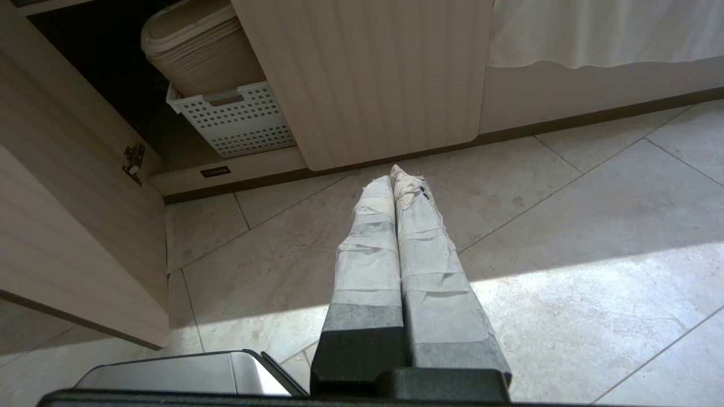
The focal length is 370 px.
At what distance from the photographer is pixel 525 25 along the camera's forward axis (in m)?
0.650

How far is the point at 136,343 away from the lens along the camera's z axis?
0.763 m

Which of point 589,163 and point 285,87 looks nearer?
point 285,87

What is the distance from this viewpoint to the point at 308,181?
96.3 centimetres

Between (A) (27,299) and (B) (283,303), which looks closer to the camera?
(A) (27,299)

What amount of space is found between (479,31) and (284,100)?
15.20 inches

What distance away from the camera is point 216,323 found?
782 mm

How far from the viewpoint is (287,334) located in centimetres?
74.2

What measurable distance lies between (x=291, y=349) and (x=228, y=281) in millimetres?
229

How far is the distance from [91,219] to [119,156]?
0.166 metres

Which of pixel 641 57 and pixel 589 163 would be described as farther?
pixel 589 163

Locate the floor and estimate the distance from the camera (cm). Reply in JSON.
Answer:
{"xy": [566, 271], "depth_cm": 71.1}

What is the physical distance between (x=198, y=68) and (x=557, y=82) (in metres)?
0.760

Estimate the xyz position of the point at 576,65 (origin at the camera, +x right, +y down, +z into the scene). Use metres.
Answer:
(0.409, -0.266, 0.703)

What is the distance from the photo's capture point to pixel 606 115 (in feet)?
2.887

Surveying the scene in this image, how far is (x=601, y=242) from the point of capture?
73.2 centimetres

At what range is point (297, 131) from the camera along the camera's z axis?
2.612ft

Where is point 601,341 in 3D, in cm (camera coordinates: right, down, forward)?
(41.3, 24.5, 63.1)
